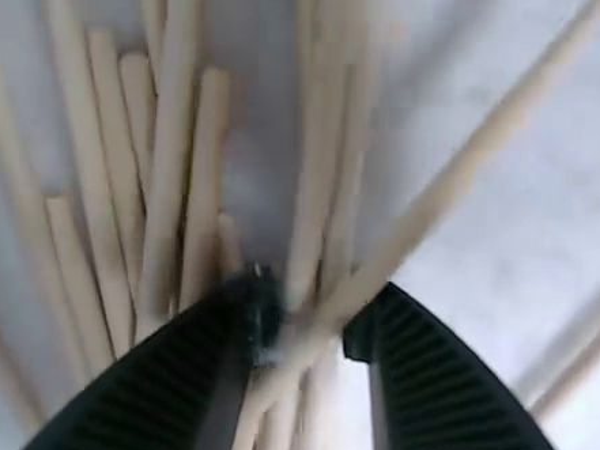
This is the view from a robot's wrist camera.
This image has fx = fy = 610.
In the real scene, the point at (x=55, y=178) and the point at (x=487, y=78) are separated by 8.4 centimeters, point to point.
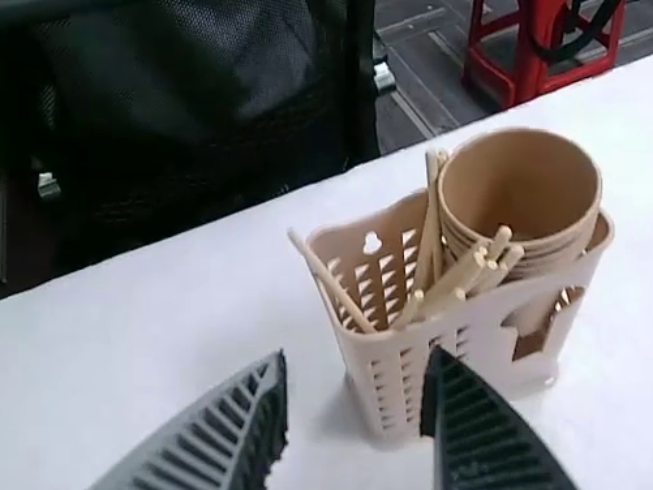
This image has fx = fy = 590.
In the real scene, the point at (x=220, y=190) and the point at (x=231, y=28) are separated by 24.6 centimeters, point to point.
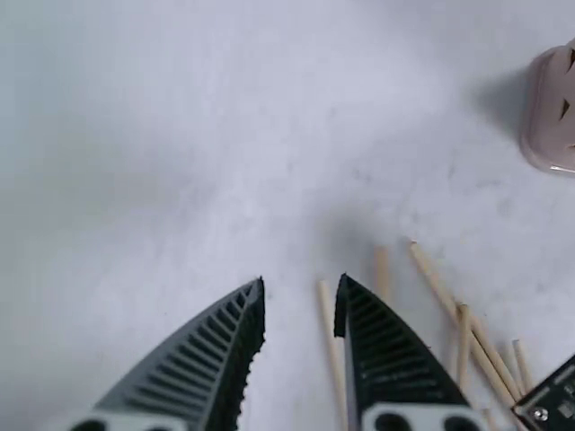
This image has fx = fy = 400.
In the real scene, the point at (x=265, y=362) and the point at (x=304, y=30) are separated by 19.0 centimeters, point to point.
